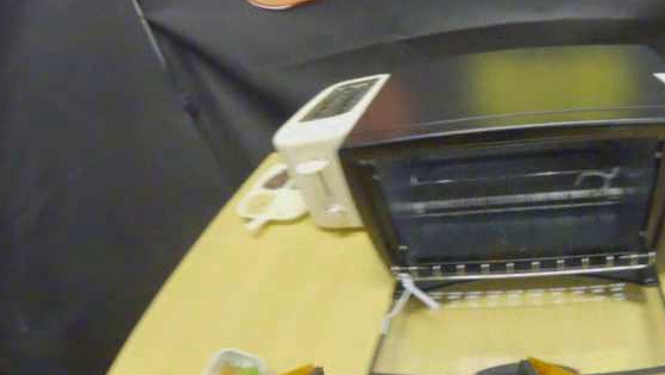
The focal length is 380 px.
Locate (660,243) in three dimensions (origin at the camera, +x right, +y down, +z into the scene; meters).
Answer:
(0.297, 0.053, 0.252)

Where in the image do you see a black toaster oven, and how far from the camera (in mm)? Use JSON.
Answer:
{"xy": [540, 145], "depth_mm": 243}

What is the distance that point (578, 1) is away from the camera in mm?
538

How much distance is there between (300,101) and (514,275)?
0.643 m

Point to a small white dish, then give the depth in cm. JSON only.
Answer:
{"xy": [270, 202], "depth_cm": 63.0}

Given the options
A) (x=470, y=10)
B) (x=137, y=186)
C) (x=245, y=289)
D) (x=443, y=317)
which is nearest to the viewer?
(x=443, y=317)

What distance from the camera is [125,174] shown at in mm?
782

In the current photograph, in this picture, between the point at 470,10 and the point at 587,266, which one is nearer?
the point at 587,266

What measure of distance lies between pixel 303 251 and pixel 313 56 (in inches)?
18.97

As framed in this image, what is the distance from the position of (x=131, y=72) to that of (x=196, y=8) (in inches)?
8.54

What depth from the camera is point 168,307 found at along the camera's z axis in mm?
500

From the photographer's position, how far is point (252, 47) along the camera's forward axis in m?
0.784

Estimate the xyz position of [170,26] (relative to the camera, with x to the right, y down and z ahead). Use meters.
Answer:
(-0.413, -0.441, 0.782)

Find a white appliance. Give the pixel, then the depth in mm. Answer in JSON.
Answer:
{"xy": [320, 145], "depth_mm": 443}

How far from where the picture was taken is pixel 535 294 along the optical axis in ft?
1.094

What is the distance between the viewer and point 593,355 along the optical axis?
0.244 m

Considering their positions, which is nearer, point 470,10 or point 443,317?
point 443,317

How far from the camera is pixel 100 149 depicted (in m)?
0.734

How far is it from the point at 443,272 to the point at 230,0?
0.775 metres

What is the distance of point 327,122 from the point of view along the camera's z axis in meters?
0.473
